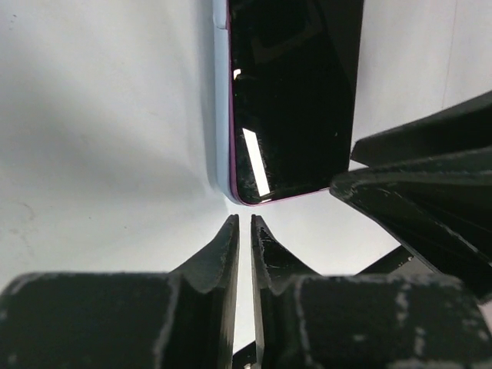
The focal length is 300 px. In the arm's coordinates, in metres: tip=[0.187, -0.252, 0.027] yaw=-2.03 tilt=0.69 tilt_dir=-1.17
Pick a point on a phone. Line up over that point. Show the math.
Phone: pixel (287, 53)
Going straight down, the gripper lands at: (229, 209)
Error right in the picture ≈ 0.024 m
Error up in the picture ≈ 0.078 m
Picture right, in the arm's axes = (cos(yaw), sin(yaw)) = (cos(-2.03), sin(-2.03)) = (-0.443, -0.896)
Picture up, in the arm's axes = (-sin(yaw), cos(yaw)) = (0.896, -0.443)
Move = error right * picture right + error up * picture up = 0.024 * (-0.443, -0.896) + 0.078 * (0.896, -0.443) = (0.059, -0.056) m
New position = tip + move = (0.187, -0.252) + (0.059, -0.056) = (0.246, -0.308) m
Length of the move = sqrt(0.059^2 + (-0.056)^2) = 0.081 m
Lined up before the move (within 0.02 m)? 0.081 >= 0.02, so no
